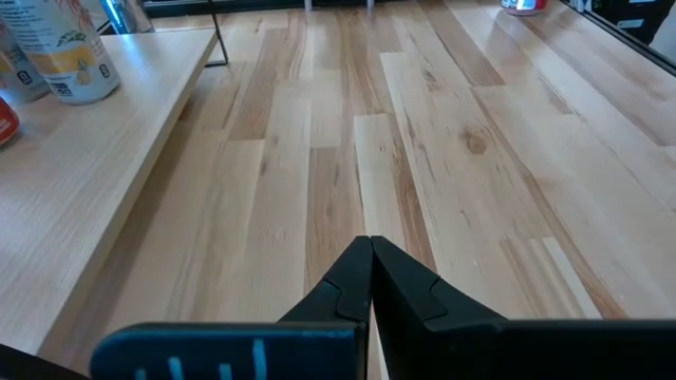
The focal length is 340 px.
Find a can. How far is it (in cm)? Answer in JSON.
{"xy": [50, 25], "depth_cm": 26.4}
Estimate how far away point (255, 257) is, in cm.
24.0
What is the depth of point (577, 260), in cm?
22.5
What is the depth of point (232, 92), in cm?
40.3
